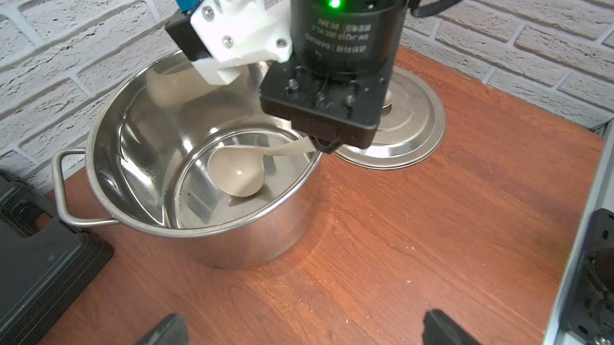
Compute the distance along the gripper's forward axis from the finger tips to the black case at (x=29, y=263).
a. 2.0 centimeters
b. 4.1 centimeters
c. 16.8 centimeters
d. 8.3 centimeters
c

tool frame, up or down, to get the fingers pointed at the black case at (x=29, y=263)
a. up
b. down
b

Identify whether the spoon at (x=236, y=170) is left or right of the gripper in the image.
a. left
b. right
a

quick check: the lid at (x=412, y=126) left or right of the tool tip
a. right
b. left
a

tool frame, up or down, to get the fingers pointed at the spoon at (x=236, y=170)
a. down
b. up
a

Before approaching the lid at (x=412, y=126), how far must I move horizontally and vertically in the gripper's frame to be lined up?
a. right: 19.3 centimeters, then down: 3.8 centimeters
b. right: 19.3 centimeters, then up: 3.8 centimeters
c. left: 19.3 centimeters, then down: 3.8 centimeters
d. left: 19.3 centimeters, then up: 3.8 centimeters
a

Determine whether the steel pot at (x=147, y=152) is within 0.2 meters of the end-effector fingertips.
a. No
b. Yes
a

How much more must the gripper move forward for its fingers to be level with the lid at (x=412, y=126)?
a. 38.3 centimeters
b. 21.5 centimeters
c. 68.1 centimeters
a

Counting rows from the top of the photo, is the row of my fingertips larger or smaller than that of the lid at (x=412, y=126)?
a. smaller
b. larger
b

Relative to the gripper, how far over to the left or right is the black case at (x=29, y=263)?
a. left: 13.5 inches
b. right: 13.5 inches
a

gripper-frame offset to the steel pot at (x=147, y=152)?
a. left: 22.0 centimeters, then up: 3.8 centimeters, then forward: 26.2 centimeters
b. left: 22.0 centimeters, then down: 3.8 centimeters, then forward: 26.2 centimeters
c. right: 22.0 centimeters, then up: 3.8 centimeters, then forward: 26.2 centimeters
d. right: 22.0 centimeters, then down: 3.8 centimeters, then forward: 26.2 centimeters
b

